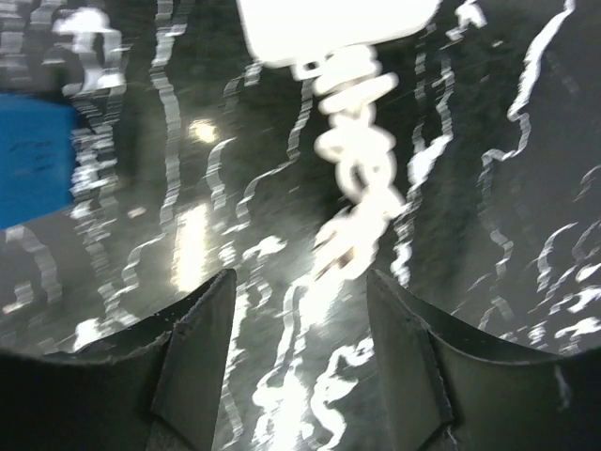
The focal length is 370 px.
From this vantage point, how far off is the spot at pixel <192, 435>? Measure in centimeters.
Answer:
Approximately 9.2 centimeters.
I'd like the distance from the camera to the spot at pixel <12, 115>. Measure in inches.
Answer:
Approximately 6.6 inches.
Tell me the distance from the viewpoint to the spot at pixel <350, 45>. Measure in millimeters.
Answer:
Approximately 173 millimeters.
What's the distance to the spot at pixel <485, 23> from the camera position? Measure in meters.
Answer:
Approximately 0.169 meters.
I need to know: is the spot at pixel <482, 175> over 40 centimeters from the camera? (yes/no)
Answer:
No.
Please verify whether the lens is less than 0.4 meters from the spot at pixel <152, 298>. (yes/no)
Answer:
Yes.
